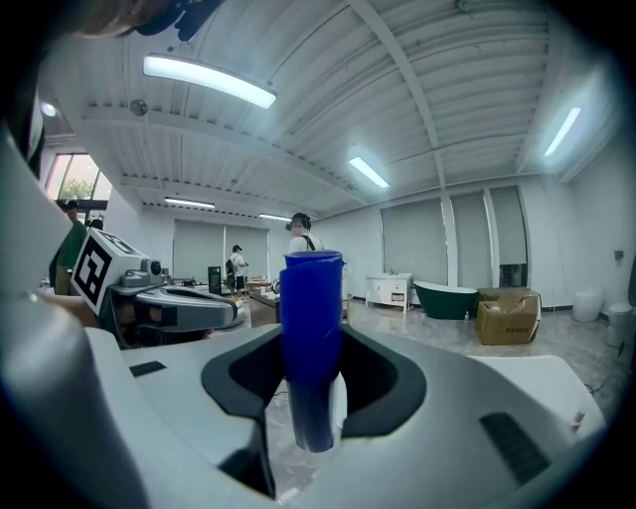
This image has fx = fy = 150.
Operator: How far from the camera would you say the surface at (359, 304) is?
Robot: 381.8 cm.
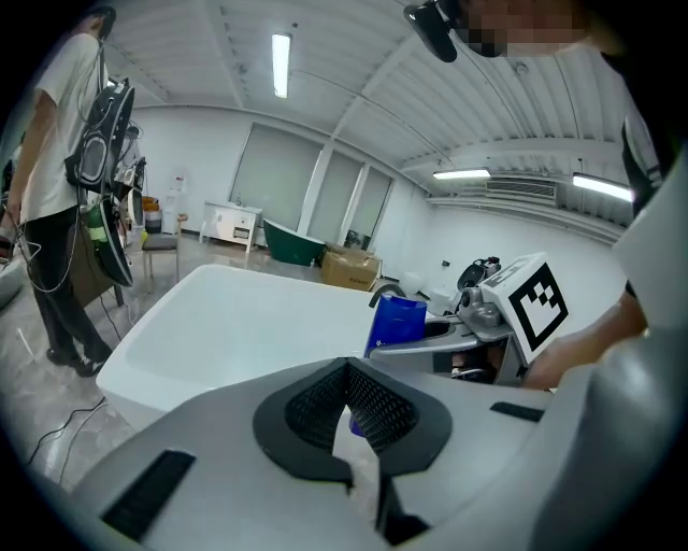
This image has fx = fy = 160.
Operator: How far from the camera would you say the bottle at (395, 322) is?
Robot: 16.2 cm.
